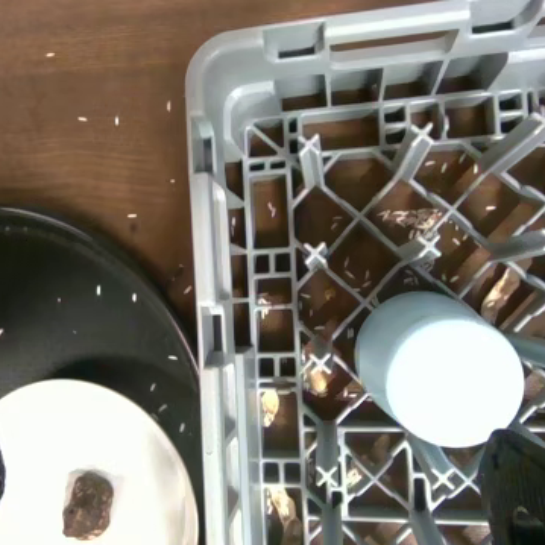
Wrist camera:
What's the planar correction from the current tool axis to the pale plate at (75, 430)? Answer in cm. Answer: 11.5 to the left and 17.7 down
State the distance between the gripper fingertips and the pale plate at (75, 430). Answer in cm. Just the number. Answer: 29.1
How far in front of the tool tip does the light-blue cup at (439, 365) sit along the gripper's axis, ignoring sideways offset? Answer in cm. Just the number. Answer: 10.2
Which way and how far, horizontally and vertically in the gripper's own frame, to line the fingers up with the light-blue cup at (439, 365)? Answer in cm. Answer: 8.7 to the right and 5.1 down
